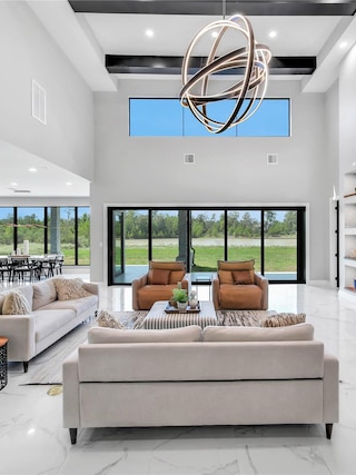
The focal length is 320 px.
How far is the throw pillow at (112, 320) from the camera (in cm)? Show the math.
Edge pixels: (96, 321), (124, 325)
Physical span ≈ 23.4 cm
Span in pixels = √((124 − 96)² + (325 − 321)²) = 28 px
Depth = focal length × physical span / span in pixels = 320 × 23.4 / 28 = 267.4 cm
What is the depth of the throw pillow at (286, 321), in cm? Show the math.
Edge pixels: (262, 322), (306, 317)
Physical span ≈ 35.9 cm
Span in pixels = √((306 − 262)² + (322 − 317)²) = 44 px
Depth = focal length × physical span / span in pixels = 320 × 35.9 / 44 = 261.1 cm
